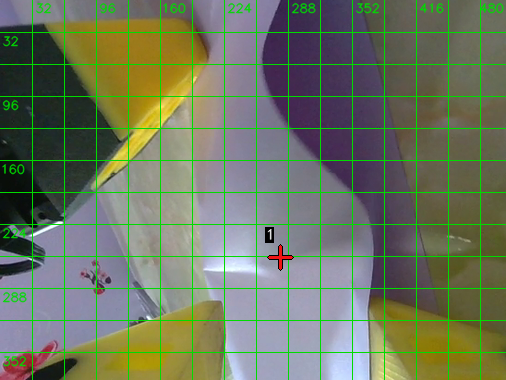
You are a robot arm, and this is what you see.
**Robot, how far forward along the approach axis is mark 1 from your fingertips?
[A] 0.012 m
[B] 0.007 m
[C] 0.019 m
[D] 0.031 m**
D

